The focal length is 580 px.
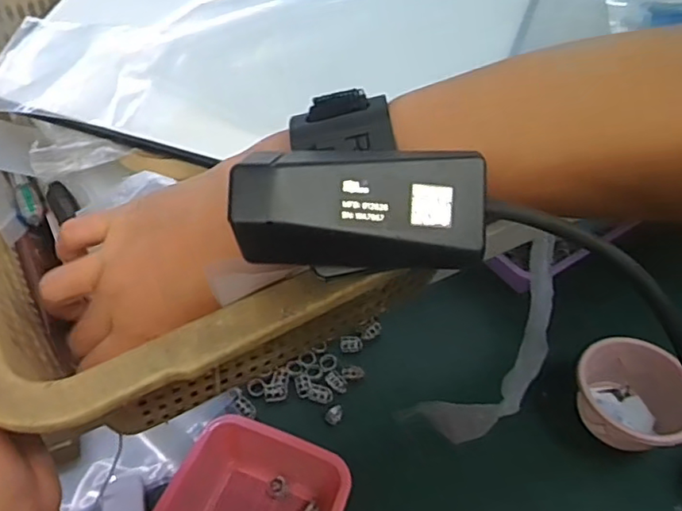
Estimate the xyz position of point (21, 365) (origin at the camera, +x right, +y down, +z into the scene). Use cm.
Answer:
(-11.8, 4.1, 21.2)

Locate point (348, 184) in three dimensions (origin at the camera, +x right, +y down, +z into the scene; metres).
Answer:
(0.002, -0.019, 0.156)

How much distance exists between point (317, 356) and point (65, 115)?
59.0 cm

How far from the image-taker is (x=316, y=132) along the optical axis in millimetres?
200

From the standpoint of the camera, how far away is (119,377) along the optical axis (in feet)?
0.647

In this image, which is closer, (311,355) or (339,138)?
(339,138)

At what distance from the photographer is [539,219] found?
0.163 metres

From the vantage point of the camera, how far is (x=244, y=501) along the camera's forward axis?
717 mm

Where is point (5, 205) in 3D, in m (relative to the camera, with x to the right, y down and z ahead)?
(-0.194, -0.029, 0.330)

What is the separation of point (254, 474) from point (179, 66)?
56.3 cm

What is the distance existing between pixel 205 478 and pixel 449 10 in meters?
0.614

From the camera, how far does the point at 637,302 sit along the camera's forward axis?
30.08 inches

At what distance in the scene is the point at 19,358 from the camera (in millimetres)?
216

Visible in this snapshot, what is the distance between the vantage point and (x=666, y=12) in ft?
1.464

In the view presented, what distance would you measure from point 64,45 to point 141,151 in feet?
0.341

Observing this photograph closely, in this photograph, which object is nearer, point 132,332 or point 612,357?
point 132,332

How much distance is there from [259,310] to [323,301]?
2.4 cm

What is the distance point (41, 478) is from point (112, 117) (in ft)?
0.621

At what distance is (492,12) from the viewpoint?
32.5cm

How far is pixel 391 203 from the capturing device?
0.156 meters

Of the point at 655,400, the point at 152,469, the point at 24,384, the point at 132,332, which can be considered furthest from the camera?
the point at 655,400

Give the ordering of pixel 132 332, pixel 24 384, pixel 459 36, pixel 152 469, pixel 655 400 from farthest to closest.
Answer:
pixel 655 400 > pixel 152 469 > pixel 459 36 > pixel 132 332 > pixel 24 384
